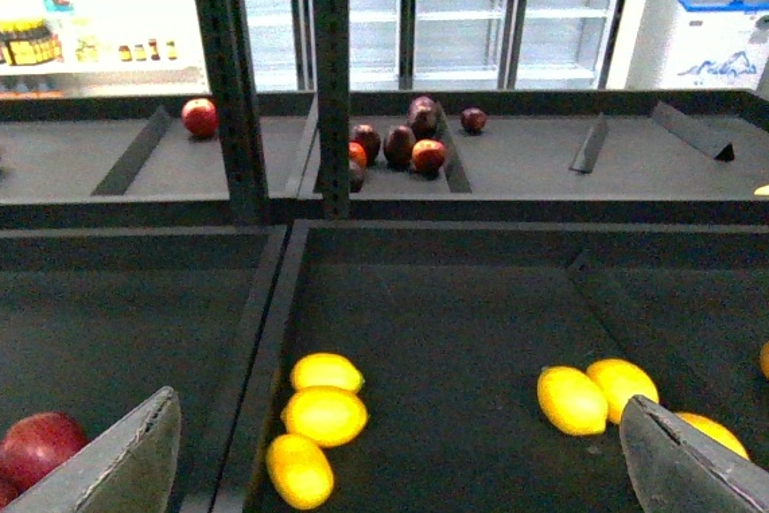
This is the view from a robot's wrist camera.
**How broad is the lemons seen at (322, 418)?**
roughly 0.084 m

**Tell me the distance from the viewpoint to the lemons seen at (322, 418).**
roughly 0.571 m

